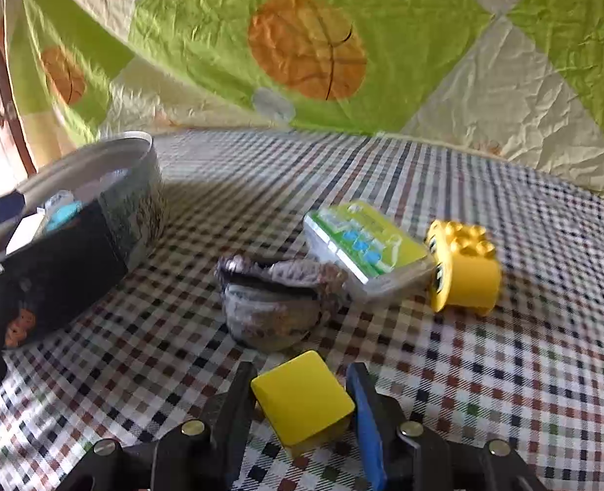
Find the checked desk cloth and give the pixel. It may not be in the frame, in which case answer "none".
x=542, y=396
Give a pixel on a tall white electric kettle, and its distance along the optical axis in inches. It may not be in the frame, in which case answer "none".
none
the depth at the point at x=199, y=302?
around 6.9 inches
